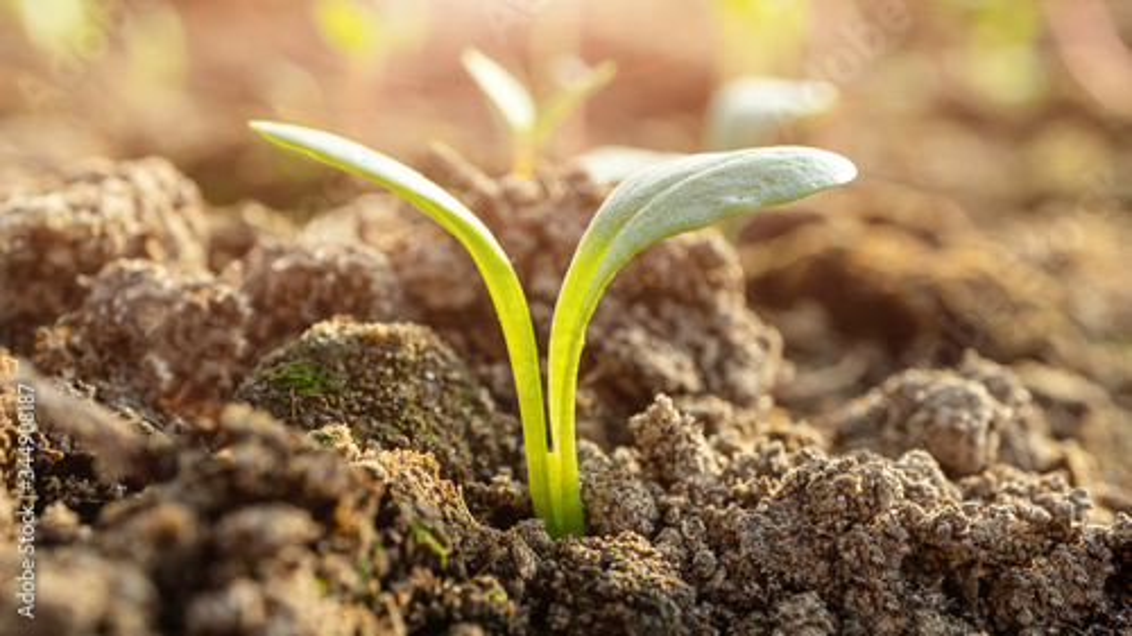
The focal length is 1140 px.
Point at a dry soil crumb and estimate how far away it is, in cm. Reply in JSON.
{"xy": [386, 394], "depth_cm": 10.9}
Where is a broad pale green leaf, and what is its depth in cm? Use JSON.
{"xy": [666, 218], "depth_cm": 9.2}
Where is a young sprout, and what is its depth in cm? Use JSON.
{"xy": [587, 272], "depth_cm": 9.7}
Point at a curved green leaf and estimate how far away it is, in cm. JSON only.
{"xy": [478, 254], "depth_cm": 9.7}
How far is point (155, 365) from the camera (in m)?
0.12
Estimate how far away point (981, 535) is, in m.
0.10
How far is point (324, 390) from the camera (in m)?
0.11
